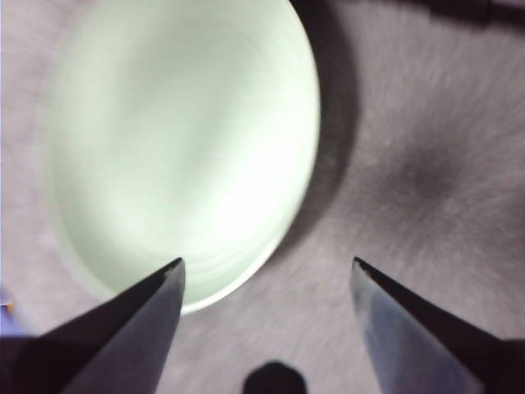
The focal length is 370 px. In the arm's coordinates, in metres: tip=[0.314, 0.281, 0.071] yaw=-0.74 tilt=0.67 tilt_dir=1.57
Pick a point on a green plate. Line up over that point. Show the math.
Green plate: at (183, 114)
Spot straight below the gripper: (326, 258)
Offset right in the image: about -0.099 m
Offset up in the image: about 0.090 m
Image right, in the arm's axes = (cos(yaw), sin(yaw)) = (cos(-0.74), sin(-0.74)) = (0.738, -0.674)
Image up, in the arm's axes = (-sin(yaw), cos(yaw)) = (0.674, 0.738)
Move = offset right * image right + offset up * image up = -0.099 * (0.738, -0.674) + 0.090 * (0.674, 0.738) = (-0.012, 0.133) m
Target = tip + move = (0.314, 0.281) + (-0.012, 0.133) = (0.302, 0.414) m
Distance to move = sqrt((-0.012)^2 + 0.133^2) = 0.134 m
Lined up before the move (within 0.02 m)? 0.134 >= 0.02, so no
